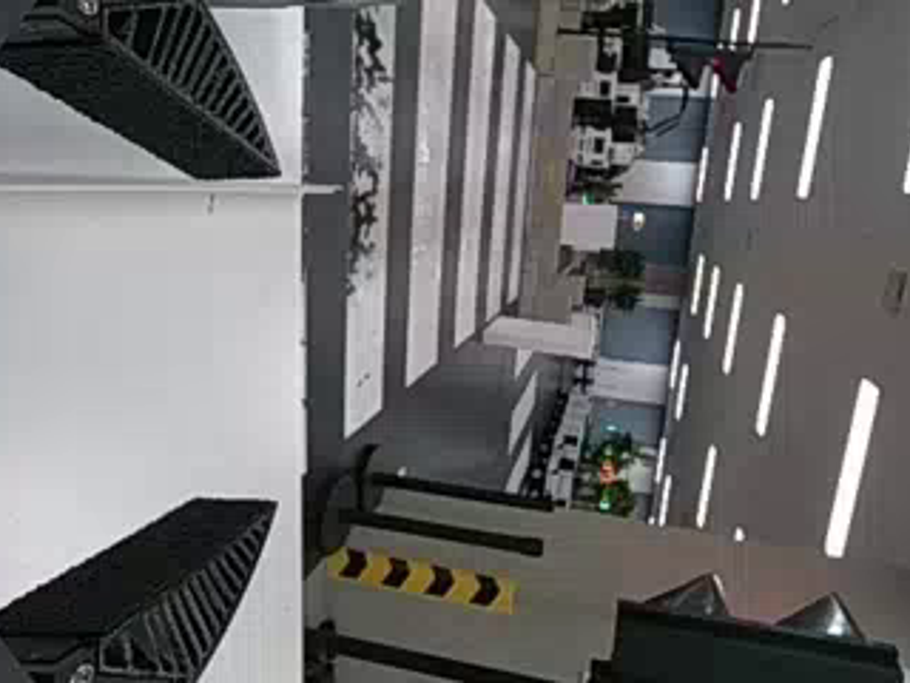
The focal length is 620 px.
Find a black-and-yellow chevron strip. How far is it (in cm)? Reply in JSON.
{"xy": [470, 590], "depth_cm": 246.2}
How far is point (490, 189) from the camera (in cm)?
469.4
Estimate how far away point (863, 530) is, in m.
3.69
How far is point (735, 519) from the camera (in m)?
6.92
